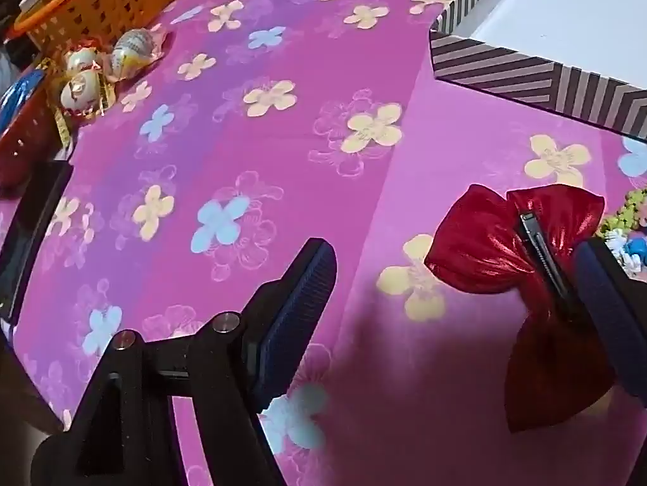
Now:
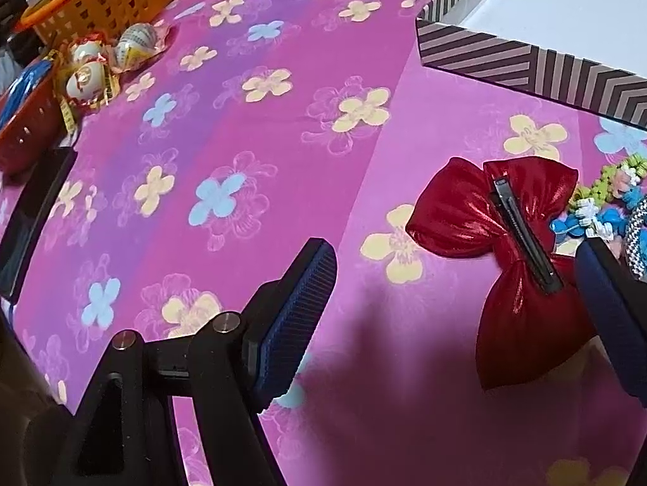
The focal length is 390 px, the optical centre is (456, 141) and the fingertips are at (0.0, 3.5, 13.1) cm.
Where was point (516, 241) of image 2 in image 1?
[544, 278]
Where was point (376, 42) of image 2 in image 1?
[385, 52]
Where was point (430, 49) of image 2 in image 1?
[444, 63]
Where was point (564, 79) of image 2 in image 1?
[588, 98]
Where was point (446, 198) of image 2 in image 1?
[467, 229]
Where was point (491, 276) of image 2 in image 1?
[518, 316]
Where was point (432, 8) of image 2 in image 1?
[445, 18]
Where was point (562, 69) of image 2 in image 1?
[586, 87]
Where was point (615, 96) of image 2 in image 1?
[640, 116]
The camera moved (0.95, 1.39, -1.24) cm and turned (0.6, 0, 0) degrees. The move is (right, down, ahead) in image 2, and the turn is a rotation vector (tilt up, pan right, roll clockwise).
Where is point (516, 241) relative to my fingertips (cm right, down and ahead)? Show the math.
Same point in image 1: (544, 278)
Lens distortion: too large to triangulate
Estimated depth ≈ 14.9 cm
Right of the camera = (x - centre x) × depth / focal length = (516 - 456) × 14.9 / 390 = 2.3 cm
Down from the camera = (y - centre y) × depth / focal length = (241 - 141) × 14.9 / 390 = 3.8 cm
From the fingertips = (right, down, depth) - fingertips = (2.3, 3.8, 14.9) - (0.0, 3.5, 13.1) = (2.3, 0.3, 1.8) cm
Is that point where the fingertips would close? no
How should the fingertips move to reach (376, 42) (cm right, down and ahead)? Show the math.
Same point in image 1: (385, 52)
Lens distortion: too large to triangulate
Estimated depth ≈ 28.7 cm
Right of the camera ≈ -6.1 cm
Down from the camera ≈ -7.5 cm
From the fingertips = (right, down, depth) - fingertips = (-6.1, -7.5, 28.7) - (0.0, 3.5, 13.1) = (-6.1, -11.0, 15.6) cm
Is that point where the fingertips would close? no
